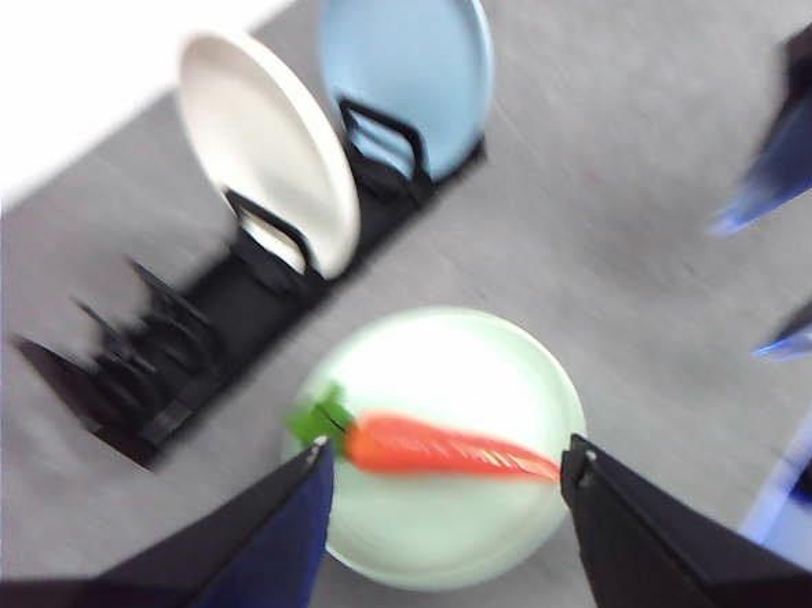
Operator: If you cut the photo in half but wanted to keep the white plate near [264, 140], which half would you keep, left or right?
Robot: Left.
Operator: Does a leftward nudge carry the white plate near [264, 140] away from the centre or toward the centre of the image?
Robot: Away from the centre.
